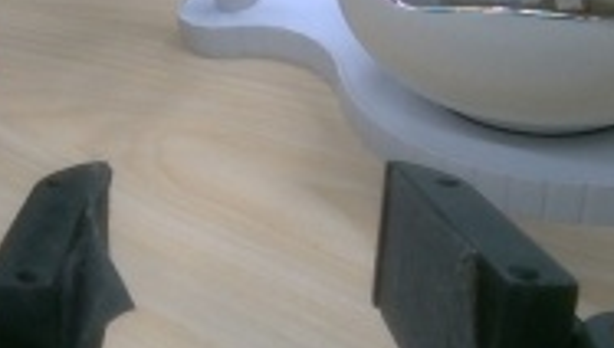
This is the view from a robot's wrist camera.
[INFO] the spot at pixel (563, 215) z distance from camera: 22.2 centimetres
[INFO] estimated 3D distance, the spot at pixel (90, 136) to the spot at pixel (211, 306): 11.3 centimetres
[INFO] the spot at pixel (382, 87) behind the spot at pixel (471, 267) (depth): 18.2 centimetres
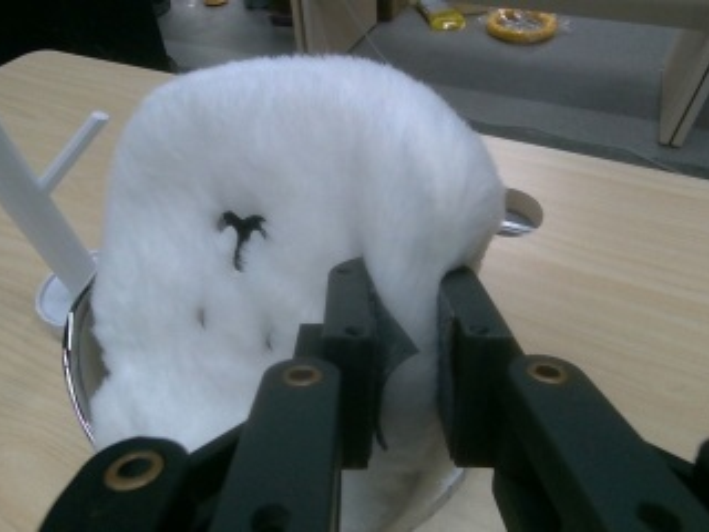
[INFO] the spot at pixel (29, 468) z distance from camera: 22.2 centimetres
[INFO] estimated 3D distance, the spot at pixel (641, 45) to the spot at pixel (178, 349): 221.7 centimetres
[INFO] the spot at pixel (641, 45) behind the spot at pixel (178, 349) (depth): 169.3 centimetres
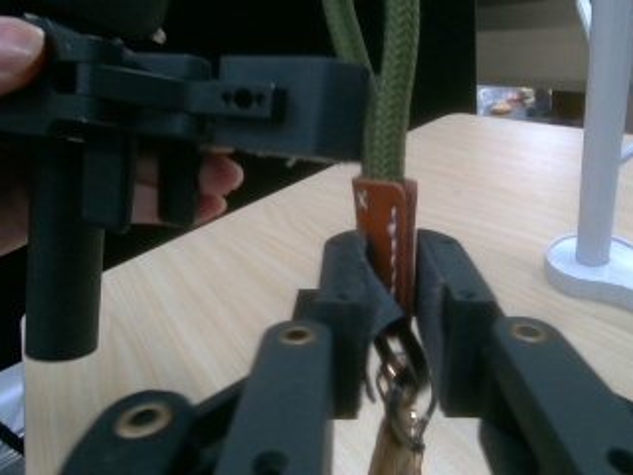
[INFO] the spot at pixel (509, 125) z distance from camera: 55.2 centimetres
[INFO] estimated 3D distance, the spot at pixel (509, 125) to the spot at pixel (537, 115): 211.5 centimetres
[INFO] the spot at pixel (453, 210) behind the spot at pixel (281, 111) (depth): 28.4 centimetres
